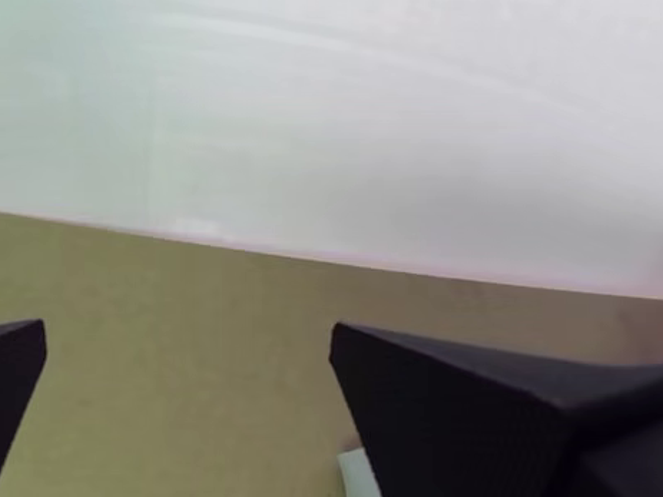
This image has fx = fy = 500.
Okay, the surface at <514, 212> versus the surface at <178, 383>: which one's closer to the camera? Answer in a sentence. Pretty sure it's the surface at <178, 383>.
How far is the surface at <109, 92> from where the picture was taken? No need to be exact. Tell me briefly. Around 0.38 m.
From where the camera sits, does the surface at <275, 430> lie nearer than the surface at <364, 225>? yes
